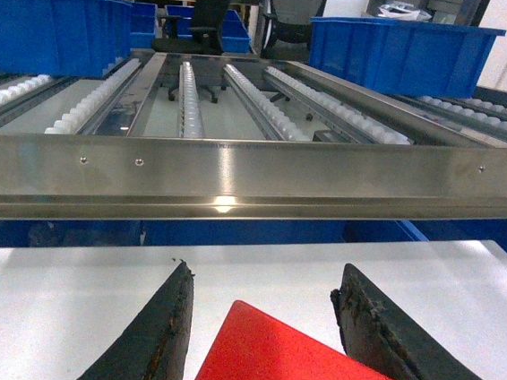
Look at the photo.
**will need to grip the blue crate near (385, 55), how wide is it
(Unit: m) Roughly is fine.**
approx. 0.17 m

**Work out how long the blue crate near (385, 55) is. (Unit: m) Roughly is fine.**
approx. 0.50 m

**What's the distance to the red block near (260, 359) from the camera position in m? Roughly is fine.**
approx. 0.07 m

**Tell me the distance from the viewpoint to the magnetic block near (381, 337). (Unit: m) Roughly is fine.**
approx. 0.07 m

